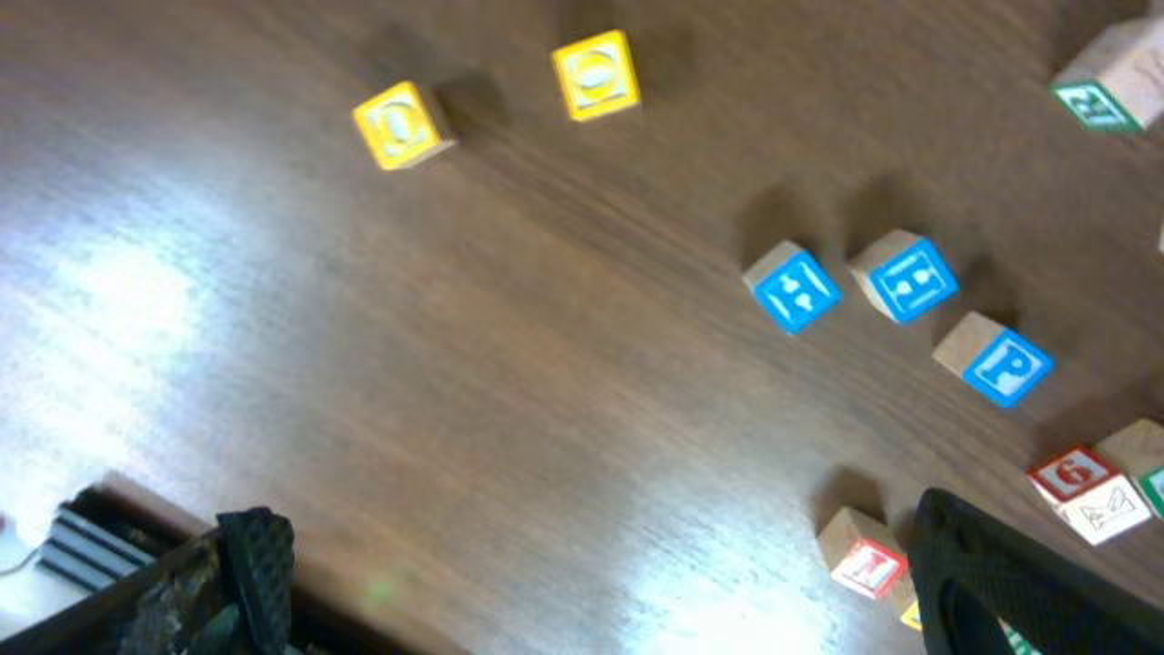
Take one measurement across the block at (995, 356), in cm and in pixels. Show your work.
Real span ≈ 3.0 cm
Opposite edges: (974, 386), (1014, 332)
Span in pixels = sqrt((1014 - 974)^2 + (386 - 332)^2) = 67 px
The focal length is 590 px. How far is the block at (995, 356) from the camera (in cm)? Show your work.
Distance from the camera = focal length * real span / span in pixels = 590 * 3.0 / 67 = 26.4 cm
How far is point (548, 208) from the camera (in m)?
0.307
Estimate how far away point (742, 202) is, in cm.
29.7
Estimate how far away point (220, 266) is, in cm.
33.4
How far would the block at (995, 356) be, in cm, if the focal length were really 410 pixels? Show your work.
Distance from the camera = focal length * real span / span in pixels = 410 * 3.0 / 67 = 18.4 cm
